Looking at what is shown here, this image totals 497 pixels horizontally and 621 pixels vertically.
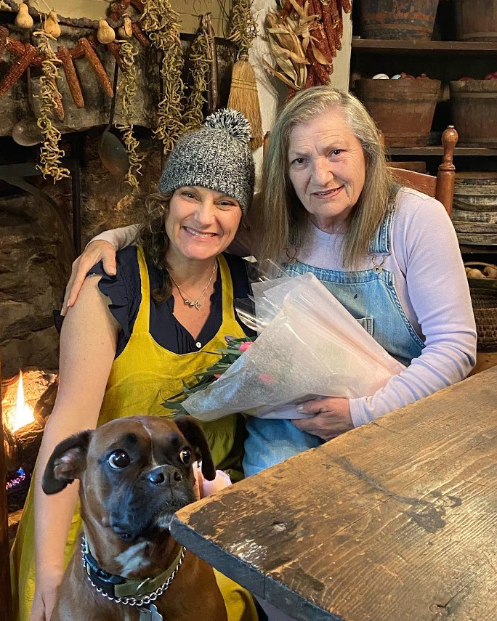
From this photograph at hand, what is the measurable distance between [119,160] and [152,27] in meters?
0.46

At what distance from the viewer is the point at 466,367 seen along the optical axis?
154 centimetres

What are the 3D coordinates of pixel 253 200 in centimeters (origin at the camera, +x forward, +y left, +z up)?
(178, -1, 27)

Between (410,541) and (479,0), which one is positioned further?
(479,0)

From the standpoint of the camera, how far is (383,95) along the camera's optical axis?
3.04 meters

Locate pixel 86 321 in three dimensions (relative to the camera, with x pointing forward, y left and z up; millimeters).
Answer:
(1469, 326, -21)

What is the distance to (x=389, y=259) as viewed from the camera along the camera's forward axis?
163 cm

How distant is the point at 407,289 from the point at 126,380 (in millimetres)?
640

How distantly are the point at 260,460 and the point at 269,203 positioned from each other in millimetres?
578

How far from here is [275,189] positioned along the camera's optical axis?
1.68 metres

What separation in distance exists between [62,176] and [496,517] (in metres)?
1.79

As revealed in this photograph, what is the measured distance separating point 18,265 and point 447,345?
1.56m

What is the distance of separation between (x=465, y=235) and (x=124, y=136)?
5.48ft

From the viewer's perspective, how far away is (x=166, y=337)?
5.07ft

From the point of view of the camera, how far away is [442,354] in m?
1.51

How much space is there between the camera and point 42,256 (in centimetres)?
256

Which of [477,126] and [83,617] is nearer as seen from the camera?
[83,617]

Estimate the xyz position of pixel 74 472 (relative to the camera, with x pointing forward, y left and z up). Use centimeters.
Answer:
(118, 28, -26)

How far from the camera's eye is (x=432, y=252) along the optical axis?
1588 millimetres

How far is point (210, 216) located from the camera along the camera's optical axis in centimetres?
149

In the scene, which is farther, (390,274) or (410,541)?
(390,274)

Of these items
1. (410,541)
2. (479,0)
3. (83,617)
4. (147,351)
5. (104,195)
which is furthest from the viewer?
(479,0)

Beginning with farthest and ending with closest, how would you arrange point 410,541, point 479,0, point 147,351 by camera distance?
1. point 479,0
2. point 147,351
3. point 410,541
